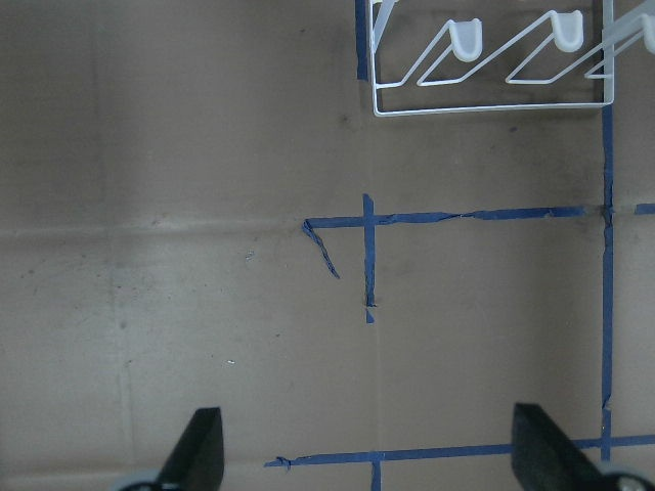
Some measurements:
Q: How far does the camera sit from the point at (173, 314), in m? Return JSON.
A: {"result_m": 0.463}
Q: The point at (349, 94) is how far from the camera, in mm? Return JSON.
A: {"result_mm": 451}
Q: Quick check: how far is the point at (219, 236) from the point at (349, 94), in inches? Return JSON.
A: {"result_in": 7.3}
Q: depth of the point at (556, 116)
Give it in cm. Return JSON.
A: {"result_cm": 45.8}
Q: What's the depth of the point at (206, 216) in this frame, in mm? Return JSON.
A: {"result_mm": 457}
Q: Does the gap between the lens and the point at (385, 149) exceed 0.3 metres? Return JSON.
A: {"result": true}
